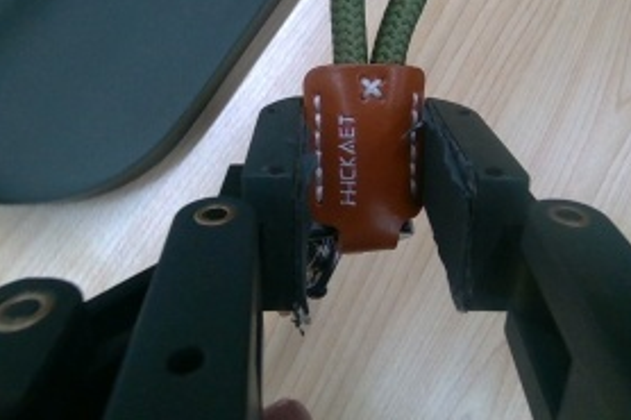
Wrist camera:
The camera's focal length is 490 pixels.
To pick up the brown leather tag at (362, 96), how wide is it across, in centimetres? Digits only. 2.1
